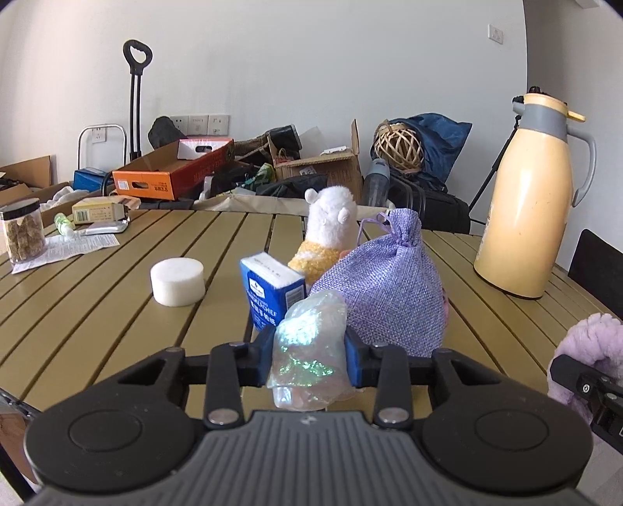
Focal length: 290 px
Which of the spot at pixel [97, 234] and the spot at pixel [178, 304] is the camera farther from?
the spot at pixel [97, 234]
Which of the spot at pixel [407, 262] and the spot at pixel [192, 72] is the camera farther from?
the spot at pixel [192, 72]
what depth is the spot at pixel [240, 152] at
99 centimeters
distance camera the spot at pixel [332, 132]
108 centimeters
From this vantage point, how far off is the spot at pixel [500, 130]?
107 centimeters
